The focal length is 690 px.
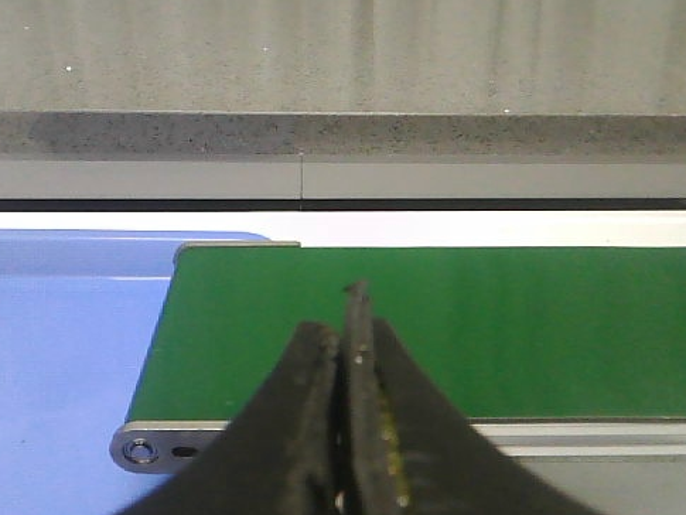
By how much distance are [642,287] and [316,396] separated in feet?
1.221

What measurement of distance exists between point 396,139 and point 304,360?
49.8 cm

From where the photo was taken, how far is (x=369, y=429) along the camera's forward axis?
0.085 metres

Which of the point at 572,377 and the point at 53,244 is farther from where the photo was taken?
the point at 53,244

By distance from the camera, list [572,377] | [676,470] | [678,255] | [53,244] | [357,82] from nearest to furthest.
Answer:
[572,377] < [676,470] < [678,255] < [53,244] < [357,82]

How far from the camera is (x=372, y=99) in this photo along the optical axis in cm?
60.2

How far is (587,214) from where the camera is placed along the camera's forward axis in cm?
62.2

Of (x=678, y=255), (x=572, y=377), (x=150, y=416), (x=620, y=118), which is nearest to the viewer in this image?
(x=150, y=416)

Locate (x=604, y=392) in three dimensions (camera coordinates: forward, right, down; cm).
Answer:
(34.3, 12.6, 6.5)

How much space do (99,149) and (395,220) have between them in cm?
26.0

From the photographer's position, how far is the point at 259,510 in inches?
2.66

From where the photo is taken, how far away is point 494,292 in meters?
0.412

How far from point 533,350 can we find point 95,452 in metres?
0.242

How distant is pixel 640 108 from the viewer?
1.920 feet

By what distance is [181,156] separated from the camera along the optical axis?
58.9cm

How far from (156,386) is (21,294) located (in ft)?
0.727

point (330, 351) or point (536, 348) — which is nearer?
point (330, 351)

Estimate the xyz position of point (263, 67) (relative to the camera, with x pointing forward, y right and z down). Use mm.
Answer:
(676, -79, -189)

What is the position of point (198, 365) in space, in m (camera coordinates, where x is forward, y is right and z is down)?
(0.354, -0.073, 0.054)

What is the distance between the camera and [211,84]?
631 millimetres

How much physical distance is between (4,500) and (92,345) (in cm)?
11.8

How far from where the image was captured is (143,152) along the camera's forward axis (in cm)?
58.6

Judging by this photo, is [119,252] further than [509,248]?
Yes
